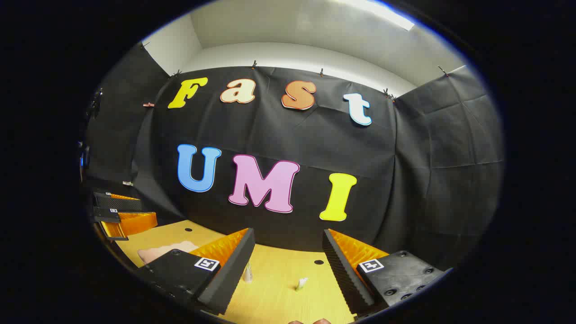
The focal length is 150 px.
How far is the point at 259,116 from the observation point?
75.7 centimetres

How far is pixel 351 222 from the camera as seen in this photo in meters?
0.732

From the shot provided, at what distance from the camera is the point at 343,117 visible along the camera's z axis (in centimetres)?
77.2

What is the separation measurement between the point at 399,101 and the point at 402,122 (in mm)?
257

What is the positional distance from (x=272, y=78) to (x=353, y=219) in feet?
3.740

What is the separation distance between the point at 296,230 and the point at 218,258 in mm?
748

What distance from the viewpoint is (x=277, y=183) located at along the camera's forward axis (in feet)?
2.410

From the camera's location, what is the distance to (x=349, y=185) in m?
0.742

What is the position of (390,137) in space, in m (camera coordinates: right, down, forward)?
(0.679, -0.216, 0.769)

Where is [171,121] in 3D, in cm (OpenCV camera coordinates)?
(-84.3, -36.1, 72.9)

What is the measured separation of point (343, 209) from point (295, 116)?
657 millimetres

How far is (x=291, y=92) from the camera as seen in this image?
2.573ft

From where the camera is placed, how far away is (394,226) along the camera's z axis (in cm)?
65.4

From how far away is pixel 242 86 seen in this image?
781mm

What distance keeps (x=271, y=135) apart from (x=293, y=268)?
81.1 cm

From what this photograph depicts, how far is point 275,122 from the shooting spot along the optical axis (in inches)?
29.92

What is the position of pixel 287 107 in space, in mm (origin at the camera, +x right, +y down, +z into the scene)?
(-10, -384, 775)

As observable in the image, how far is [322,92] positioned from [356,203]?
2.624 feet
